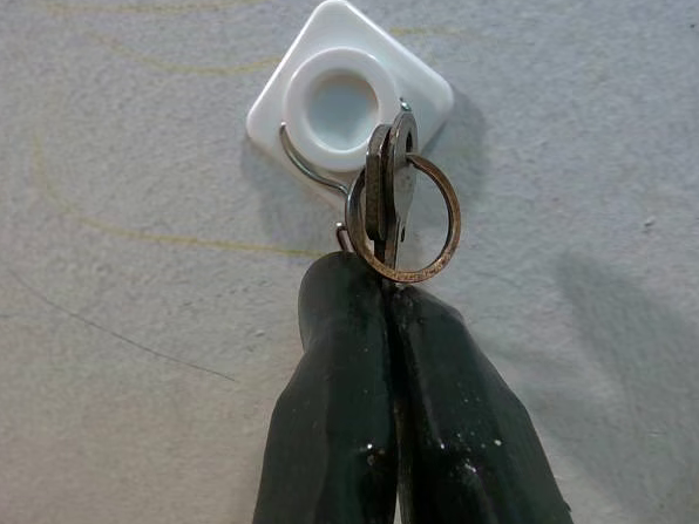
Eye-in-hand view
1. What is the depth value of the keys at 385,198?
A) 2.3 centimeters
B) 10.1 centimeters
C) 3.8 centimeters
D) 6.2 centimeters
B
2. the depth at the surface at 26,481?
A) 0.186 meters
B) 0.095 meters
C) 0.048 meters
A
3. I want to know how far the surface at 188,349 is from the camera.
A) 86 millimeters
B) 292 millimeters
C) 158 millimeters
C
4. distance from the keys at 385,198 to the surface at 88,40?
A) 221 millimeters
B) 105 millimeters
B
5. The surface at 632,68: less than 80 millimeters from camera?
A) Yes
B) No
B
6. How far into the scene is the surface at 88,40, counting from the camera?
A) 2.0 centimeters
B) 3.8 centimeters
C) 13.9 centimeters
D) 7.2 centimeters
C
